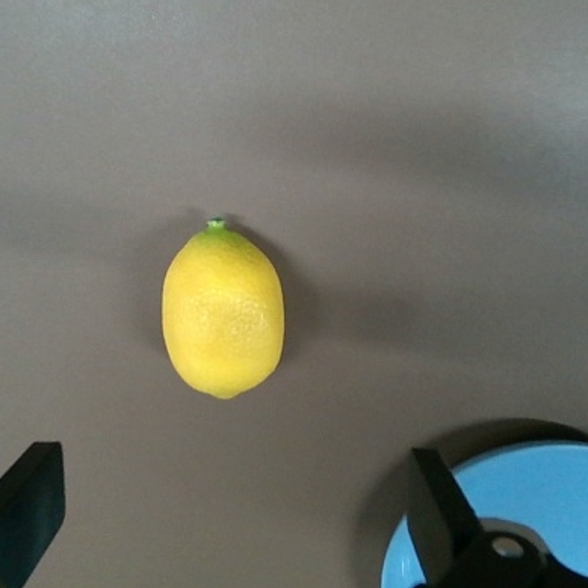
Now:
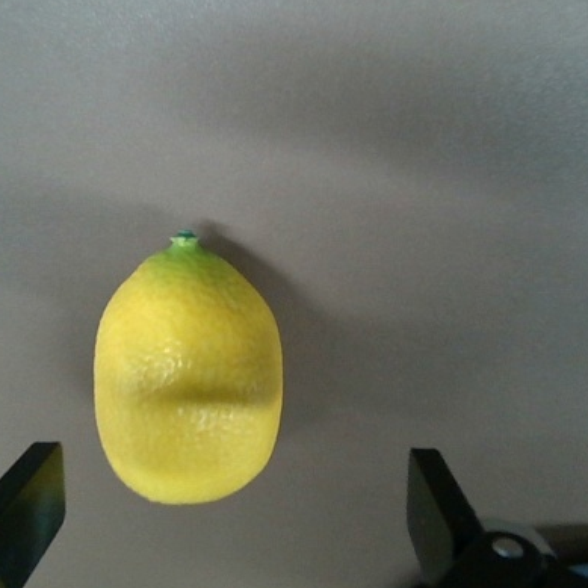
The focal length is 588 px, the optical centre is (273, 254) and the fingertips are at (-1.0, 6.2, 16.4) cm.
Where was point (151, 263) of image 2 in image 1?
[197, 236]
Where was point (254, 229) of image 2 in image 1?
[263, 218]
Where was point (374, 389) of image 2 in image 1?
[350, 324]
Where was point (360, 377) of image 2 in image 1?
[340, 316]
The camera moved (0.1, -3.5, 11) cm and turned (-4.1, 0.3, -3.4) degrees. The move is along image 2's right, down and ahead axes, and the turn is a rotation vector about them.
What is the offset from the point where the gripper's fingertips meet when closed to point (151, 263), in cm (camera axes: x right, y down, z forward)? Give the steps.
In image 1: (197, 236)
Lens distortion: small
Corrected for the turn = (197, 236) rotated by (4.1, -0.3, 3.4) degrees = (196, 189)
Shift in y = 189 − 263 = -74 px
Pixels from centre = 189 − 254 = -65 px
Depth = (focal length × move down − pixels from centre × move ahead) ÷ shift = (588 × (-3.5) − (-65) × 11) ÷ (-74) = (-2058 − (-715)) ÷ (-74) = -1343 ÷ (-74) = 18.1 cm
Right of the camera = (x − centre x) × depth ÷ focal length = (151 − 273) × 18.1 ÷ 588 = -3.8 cm
Down from the camera = (y − centre y) × depth ÷ focal length = (263 − 254) × 18.1 ÷ 588 = 0.3 cm
From the fingertips = (right, down, depth) − fingertips = (-3.8, 0.3, 18.1) − (-1.0, 6.2, 16.4) = (-2.8, -5.9, 1.7) cm
Between the fingers? no
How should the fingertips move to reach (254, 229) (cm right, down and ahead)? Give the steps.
In image 1: (263, 218)
Lens distortion: small
Corrected for the turn = (263, 218) rotated by (4.1, -0.3, 3.4) degrees = (263, 175)
Shift in y = 175 − 229 = -54 px
Pixels from centre = 175 − 254 = -79 px
Depth = (focal length × move down − pixels from centre × move ahead) ÷ shift = (588 × (-3.5) − (-79) × 11) ÷ (-54) = (-2058 − (-869)) ÷ (-54) = -1189 ÷ (-54) = 22.0 cm
Right of the camera = (x − centre x) × depth ÷ focal length = (254 − 273) × 22.0 ÷ 588 = -0.7 cm
Down from the camera = (y − centre y) × depth ÷ focal length = (229 − 254) × 22.0 ÷ 588 = -0.9 cm
From the fingertips = (right, down, depth) − fingertips = (-0.7, -0.9, 22.0) − (-1.0, 6.2, 16.4) = (0.3, -7.1, 5.6) cm
Between the fingers? no
